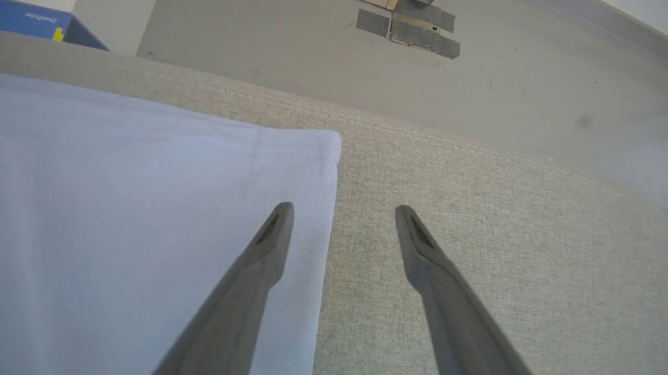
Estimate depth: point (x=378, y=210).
6 inches
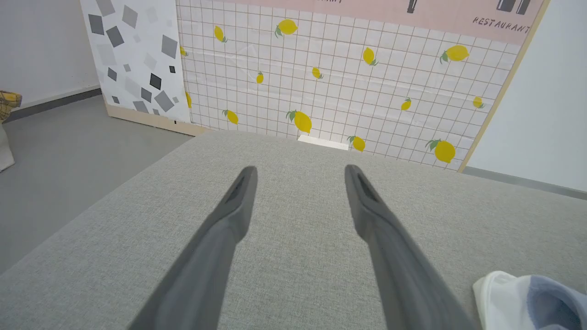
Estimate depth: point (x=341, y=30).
31 inches
